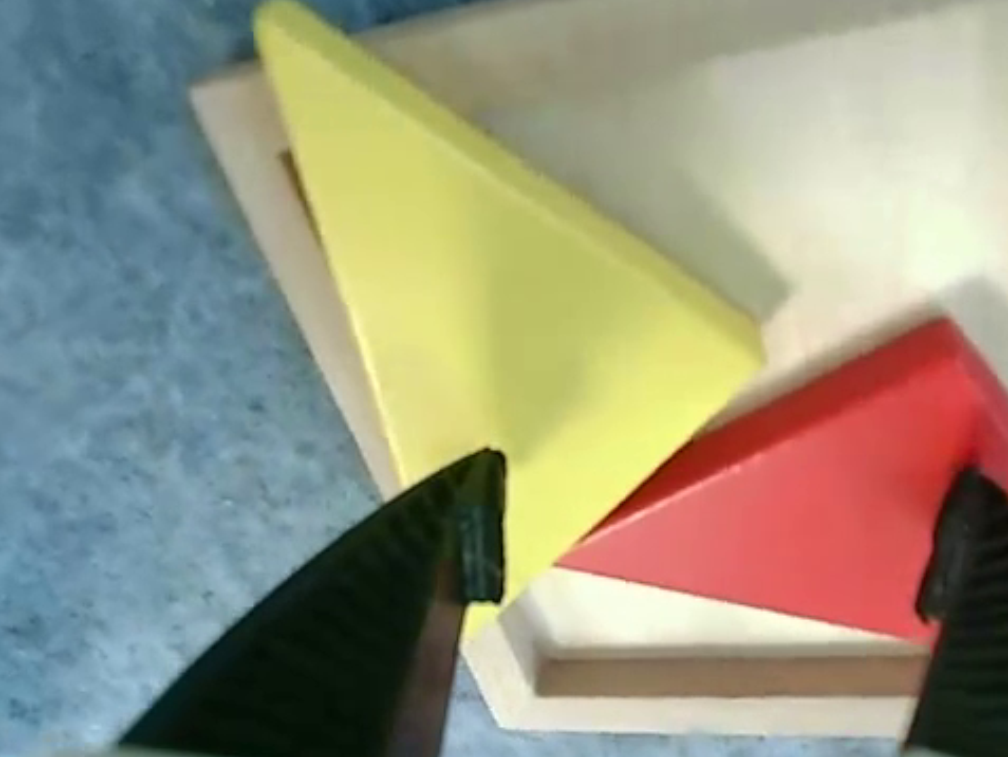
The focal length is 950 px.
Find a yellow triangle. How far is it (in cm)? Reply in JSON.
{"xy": [527, 333], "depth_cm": 11.6}
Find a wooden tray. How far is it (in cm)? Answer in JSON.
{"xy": [945, 100], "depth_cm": 10.0}
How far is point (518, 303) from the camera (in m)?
0.113
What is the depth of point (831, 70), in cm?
10.1
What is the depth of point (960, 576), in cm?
9.7
